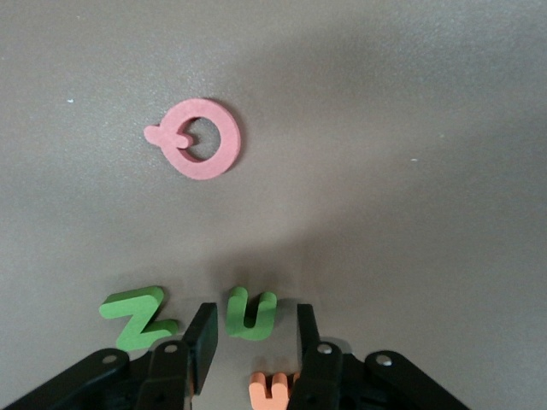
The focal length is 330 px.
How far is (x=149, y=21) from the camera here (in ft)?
0.422

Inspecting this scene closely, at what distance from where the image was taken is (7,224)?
160 millimetres

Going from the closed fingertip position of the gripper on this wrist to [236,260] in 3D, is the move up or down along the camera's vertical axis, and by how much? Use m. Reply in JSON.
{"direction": "up", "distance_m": 0.038}

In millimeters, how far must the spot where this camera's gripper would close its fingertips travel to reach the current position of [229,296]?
22

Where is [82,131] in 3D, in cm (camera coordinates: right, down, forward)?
(-8.5, -3.4, 14.3)

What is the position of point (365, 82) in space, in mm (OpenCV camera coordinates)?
(35, -50, 131)

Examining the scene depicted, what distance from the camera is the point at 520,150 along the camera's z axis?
136 millimetres

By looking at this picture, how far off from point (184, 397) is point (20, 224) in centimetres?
13.1

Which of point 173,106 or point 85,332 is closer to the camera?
point 173,106

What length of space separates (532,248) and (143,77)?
0.607ft

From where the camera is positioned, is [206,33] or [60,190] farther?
[60,190]

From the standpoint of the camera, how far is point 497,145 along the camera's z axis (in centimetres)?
13.5

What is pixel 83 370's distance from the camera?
10.2 cm

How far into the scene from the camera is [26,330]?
0.179 meters

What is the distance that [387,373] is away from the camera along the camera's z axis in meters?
0.102

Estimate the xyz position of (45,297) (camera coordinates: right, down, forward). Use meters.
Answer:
(-0.121, 0.047, 0.172)

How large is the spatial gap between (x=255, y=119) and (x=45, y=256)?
12.6 cm

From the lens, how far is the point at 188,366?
11.0cm

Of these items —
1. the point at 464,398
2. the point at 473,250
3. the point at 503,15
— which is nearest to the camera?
the point at 503,15

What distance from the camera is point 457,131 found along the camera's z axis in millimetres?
135

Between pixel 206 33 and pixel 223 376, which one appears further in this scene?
pixel 223 376

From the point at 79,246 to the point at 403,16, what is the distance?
17.4cm

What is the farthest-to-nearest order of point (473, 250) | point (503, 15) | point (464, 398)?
point (464, 398), point (473, 250), point (503, 15)

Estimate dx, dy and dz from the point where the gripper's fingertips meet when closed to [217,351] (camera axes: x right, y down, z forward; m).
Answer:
(-0.021, 0.014, 0.012)

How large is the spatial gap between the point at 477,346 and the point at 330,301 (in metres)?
0.079

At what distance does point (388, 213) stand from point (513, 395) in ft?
0.412

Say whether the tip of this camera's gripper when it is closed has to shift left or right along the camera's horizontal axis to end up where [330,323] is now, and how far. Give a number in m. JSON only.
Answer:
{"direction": "right", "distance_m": 0.038}
